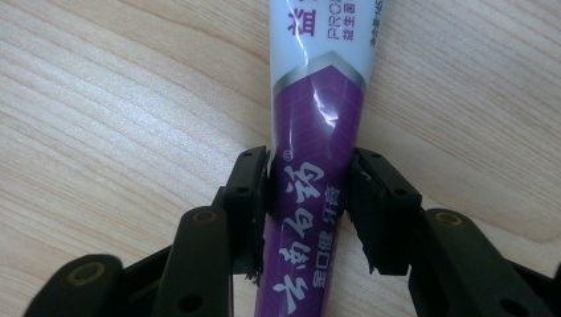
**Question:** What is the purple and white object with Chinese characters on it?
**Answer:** A toothpaste tube

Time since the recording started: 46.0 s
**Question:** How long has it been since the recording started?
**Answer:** 46.0 s

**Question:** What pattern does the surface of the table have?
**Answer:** Wood grain

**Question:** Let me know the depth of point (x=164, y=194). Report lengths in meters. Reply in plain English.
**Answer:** Seen from the camera, point (x=164, y=194) lies at a depth of 0.123 metres.

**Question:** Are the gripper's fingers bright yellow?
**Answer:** No, they're black.

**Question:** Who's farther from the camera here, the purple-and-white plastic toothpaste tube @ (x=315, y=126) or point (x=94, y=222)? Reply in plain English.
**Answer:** For the purple-and-white plastic toothpaste tube @ (x=315, y=126) versus point (x=94, y=222), the deeper object is point (x=94, y=222).

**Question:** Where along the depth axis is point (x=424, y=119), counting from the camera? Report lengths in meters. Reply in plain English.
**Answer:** The distance between the camera and point (x=424, y=119) comes out to 0.112 metres.

